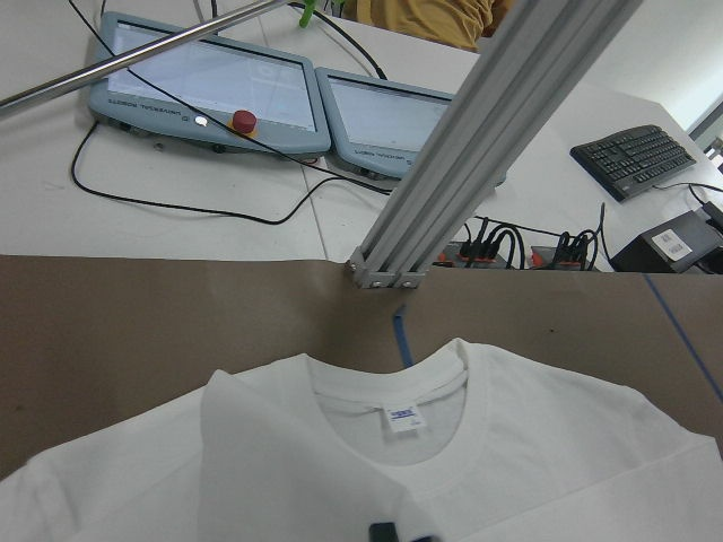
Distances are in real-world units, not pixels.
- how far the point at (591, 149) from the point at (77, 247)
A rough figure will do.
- Around 963 millimetres
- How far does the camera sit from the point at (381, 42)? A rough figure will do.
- Around 1033 millimetres
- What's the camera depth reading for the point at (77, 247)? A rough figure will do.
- Around 510 millimetres
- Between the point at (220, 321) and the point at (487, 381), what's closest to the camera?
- The point at (220, 321)
